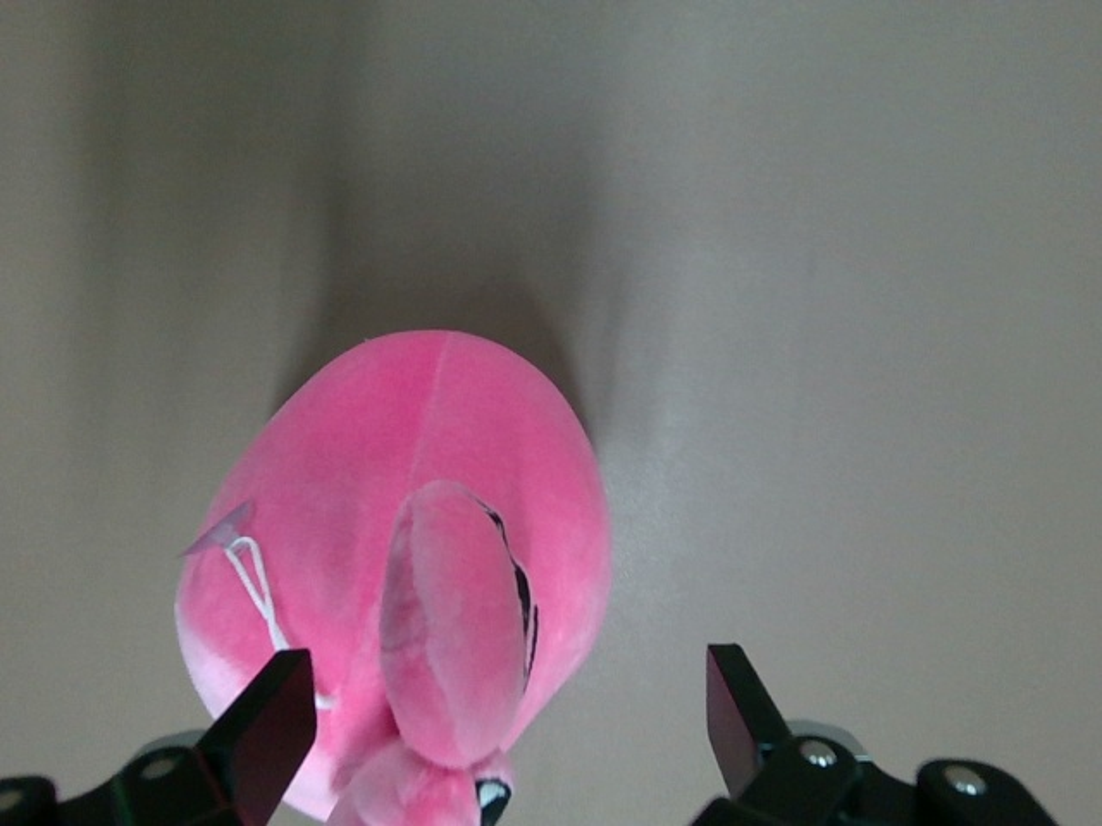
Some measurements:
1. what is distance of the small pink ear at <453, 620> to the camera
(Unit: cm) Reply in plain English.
The distance from the camera to the small pink ear at <453, 620> is 13.5 centimeters.
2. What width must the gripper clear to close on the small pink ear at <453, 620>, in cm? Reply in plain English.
Measured across, the small pink ear at <453, 620> comes to 3.1 centimeters.
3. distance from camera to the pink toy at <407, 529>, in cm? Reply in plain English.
The pink toy at <407, 529> appears at a camera distance of 14.6 centimeters.
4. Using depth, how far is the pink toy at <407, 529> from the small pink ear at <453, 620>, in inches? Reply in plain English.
In the real scene, the pink toy at <407, 529> and the small pink ear at <453, 620> are separated by 0.9 inches, point to point.
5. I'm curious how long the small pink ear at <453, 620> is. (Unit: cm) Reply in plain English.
The real-world length of the small pink ear at <453, 620> comes to approximately 6.1 centimeters.
